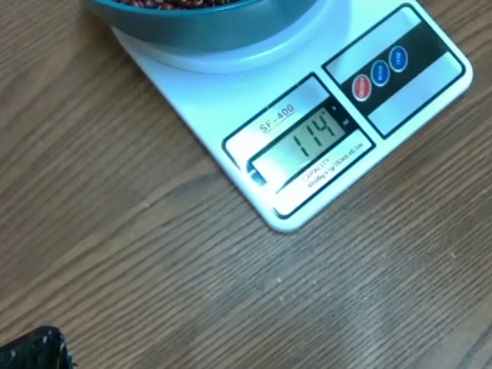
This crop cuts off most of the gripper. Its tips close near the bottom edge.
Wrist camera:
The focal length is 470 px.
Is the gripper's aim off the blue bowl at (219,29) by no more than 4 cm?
No.
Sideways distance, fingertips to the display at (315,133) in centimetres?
Right by 1.1 cm.
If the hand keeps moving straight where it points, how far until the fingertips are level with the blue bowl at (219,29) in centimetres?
About 14.0 cm.
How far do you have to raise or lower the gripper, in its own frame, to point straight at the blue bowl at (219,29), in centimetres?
Up by 4.6 cm.
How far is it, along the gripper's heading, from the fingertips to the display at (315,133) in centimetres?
About 17.6 cm.
